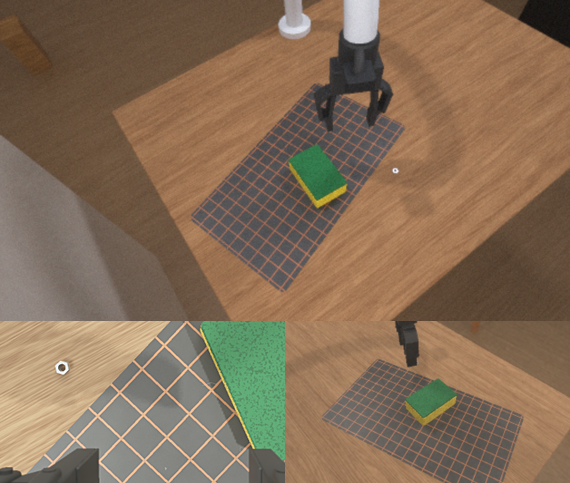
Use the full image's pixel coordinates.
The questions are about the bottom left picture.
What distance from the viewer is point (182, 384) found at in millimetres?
288

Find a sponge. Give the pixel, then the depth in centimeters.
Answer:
[279, 373], 23.8 centimeters

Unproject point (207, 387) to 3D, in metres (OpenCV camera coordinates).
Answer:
(0.052, -0.011, 0.286)

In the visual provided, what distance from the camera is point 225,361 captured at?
24.2 cm

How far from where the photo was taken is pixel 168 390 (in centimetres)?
29.0

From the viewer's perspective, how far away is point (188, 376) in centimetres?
28.7

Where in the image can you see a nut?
[59, 367]

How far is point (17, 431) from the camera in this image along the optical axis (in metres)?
0.31

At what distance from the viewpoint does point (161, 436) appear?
296 mm

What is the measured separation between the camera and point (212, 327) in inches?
9.47

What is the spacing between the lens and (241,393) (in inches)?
9.58
